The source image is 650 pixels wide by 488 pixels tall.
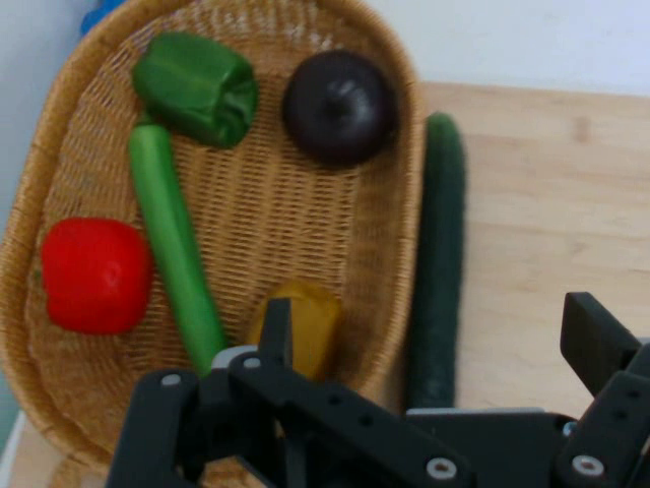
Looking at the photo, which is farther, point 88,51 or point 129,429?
point 88,51

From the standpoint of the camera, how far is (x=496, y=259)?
1.451 feet

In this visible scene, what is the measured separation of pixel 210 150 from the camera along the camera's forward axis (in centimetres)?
48.7

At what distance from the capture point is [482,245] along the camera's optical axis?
1.465ft

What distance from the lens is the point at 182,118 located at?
0.449m

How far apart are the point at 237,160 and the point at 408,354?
202mm

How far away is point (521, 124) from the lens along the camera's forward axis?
477 mm

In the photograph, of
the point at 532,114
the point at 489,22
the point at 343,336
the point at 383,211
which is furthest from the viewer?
the point at 489,22

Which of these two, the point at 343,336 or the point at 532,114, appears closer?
the point at 343,336

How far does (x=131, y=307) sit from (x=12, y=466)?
14.0 centimetres

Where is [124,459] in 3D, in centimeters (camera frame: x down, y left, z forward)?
(3.6, 3.4, 10.5)

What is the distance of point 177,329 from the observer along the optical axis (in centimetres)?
44.0

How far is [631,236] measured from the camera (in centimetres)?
43.9

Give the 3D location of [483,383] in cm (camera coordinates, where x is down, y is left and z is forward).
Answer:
(9.4, -10.6, 41.4)

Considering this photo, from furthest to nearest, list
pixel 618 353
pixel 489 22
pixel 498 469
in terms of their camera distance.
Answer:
pixel 489 22, pixel 618 353, pixel 498 469

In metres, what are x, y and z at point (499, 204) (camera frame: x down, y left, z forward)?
(-0.028, -0.128, 0.456)

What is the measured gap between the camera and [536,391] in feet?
1.343

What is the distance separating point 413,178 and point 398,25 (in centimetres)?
20.4

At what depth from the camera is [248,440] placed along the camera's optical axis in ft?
0.446

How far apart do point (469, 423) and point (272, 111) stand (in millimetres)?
408

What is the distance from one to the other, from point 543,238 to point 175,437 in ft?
1.260
